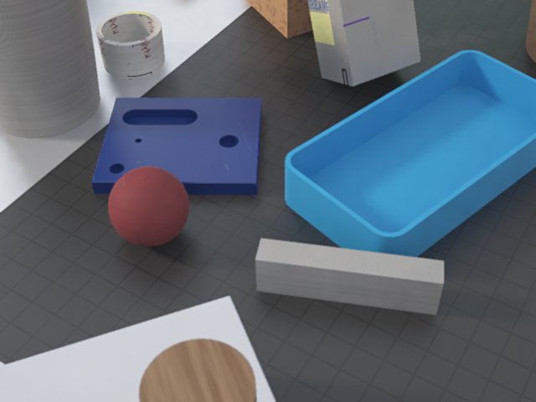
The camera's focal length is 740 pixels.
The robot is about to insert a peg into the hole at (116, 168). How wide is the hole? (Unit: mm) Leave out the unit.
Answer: 8
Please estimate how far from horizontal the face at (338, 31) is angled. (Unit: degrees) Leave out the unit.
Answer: 90
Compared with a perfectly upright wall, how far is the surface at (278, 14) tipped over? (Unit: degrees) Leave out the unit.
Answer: 0
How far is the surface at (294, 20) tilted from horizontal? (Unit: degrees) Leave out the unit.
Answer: 90
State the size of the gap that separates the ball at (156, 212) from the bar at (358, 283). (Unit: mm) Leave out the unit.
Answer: 41
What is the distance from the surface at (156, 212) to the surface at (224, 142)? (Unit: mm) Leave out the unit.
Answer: 91
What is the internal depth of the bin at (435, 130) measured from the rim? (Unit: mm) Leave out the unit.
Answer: 24
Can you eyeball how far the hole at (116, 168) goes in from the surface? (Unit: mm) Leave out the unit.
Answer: 4
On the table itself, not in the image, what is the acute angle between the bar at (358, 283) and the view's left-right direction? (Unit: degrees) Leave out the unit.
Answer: 10
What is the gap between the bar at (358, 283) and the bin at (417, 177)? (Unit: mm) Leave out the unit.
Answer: 7
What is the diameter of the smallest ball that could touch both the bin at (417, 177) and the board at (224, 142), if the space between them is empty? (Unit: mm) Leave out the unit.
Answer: 15
